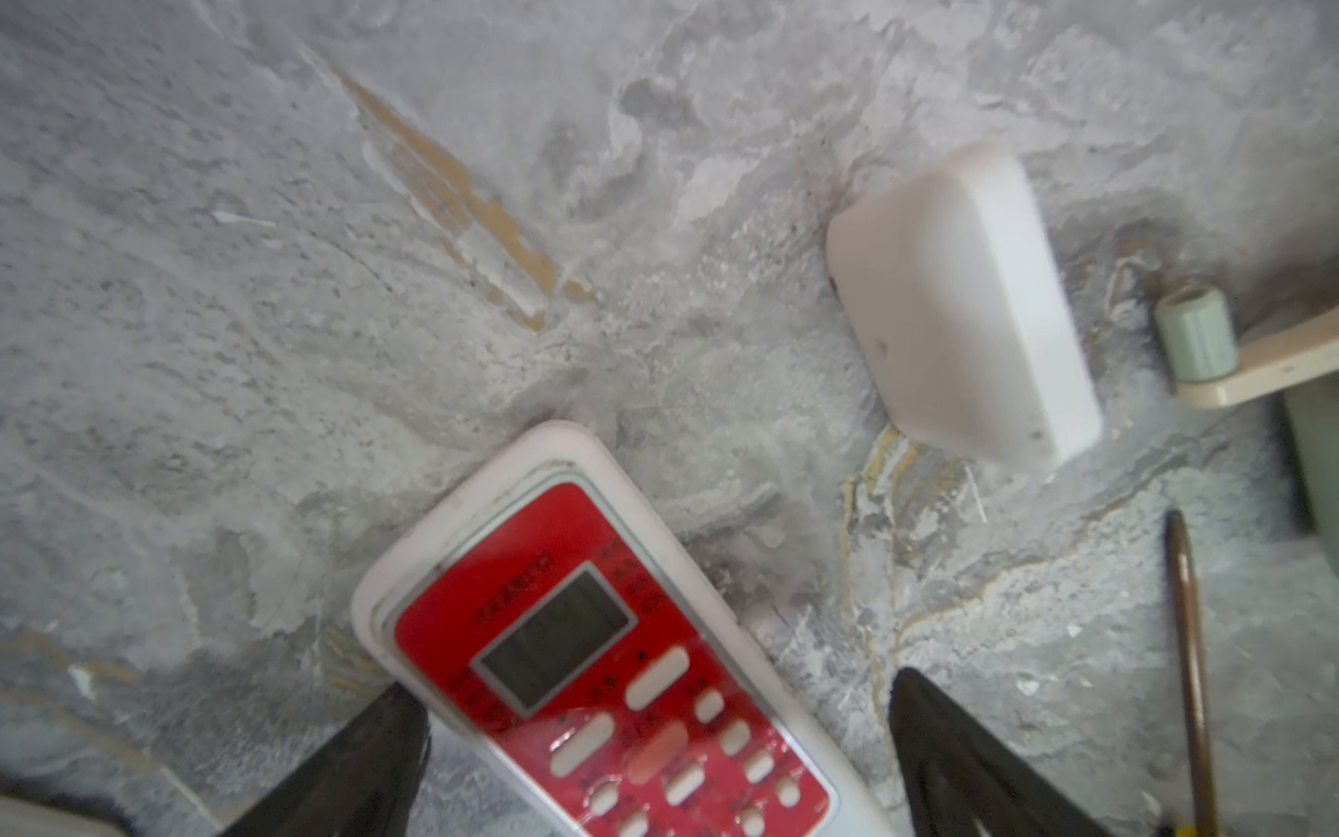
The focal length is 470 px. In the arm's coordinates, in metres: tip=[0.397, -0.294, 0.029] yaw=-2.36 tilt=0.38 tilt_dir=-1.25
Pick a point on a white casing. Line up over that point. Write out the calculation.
White casing: pixel (941, 266)
Going straight down, the gripper lands at: (651, 703)
Offset right in the picture ≈ 0.044 m
Offset up in the picture ≈ 0.077 m
Picture right, in the arm's axes = (cos(yaw), sin(yaw)) = (cos(-2.36), sin(-2.36)) = (-0.710, -0.704)
Picture up, in the arm's axes = (-sin(yaw), cos(yaw)) = (0.704, -0.710)
Move = offset right × picture right + offset up × picture up = 0.044 × (-0.710, -0.704) + 0.077 × (0.704, -0.710) = (0.023, -0.086) m
Target = tip + move = (0.397, -0.294) + (0.023, -0.086) = (0.420, -0.380) m
Length of the move = √(0.023² + (-0.086)²) = 0.089 m
Lined up to begin with (within 0.02 m)? 0.089 ≥ 0.02, so no
